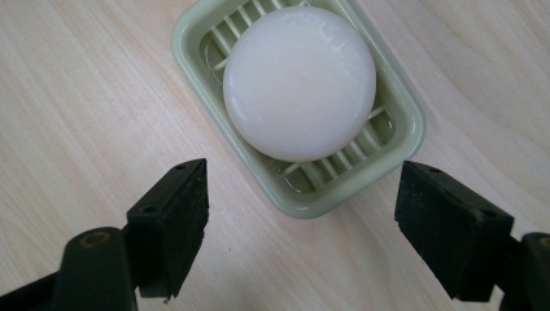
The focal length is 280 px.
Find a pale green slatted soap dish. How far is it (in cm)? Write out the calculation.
Position in the image: (404, 106)
Edge pixels: (222, 132), (376, 34)
Size in pixels = sqrt((376 - 222)^2 + (132 - 34)^2) = 183 px
Actual size: about 8.6 cm
Depth = focal length * actual size / size in pixels = 280 * 8.6 / 183 = 13.2 cm
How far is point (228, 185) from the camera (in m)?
0.17
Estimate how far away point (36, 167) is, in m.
0.19
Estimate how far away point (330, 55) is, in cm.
11.3
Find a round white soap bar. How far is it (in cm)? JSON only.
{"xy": [298, 80], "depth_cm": 11.4}
